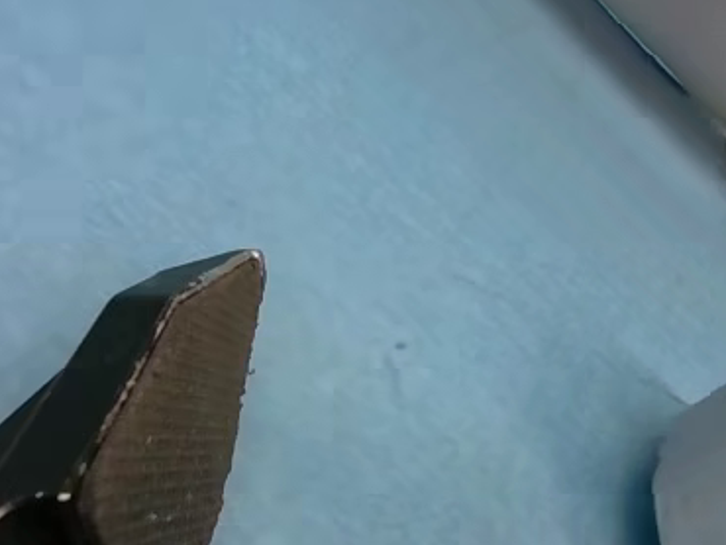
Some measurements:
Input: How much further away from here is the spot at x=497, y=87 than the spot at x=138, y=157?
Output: The spot at x=497, y=87 is farther by 16.2 centimeters.
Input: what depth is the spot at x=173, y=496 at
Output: It's 7.7 centimeters away.
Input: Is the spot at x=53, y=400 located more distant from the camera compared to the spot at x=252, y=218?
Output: no
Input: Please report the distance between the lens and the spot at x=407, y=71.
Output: It's 28.2 centimeters away.
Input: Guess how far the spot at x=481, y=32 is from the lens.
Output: Maybe 36.5 centimeters.
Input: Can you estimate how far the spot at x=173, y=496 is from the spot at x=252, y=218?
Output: I get 10.8 centimeters.
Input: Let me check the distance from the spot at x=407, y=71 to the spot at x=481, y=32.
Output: Roughly 10.2 centimeters in a straight line.
